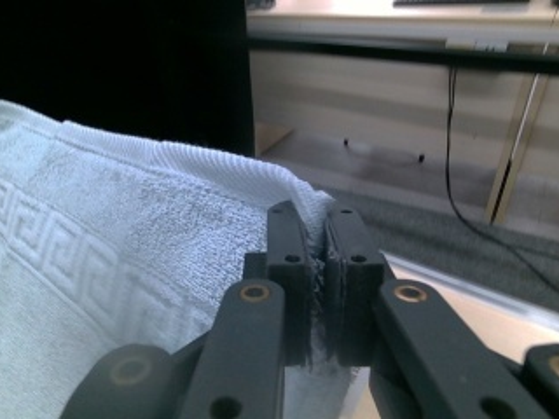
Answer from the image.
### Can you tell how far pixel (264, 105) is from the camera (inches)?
69.6 inches.

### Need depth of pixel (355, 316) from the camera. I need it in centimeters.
8.1 centimeters or so.

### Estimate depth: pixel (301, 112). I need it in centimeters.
It's 167.9 centimeters away.

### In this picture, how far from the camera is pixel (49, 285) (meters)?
It's 0.197 meters away.

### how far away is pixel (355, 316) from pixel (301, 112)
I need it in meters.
Straight line: 1.663 meters.

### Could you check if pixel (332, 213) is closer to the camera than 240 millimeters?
yes

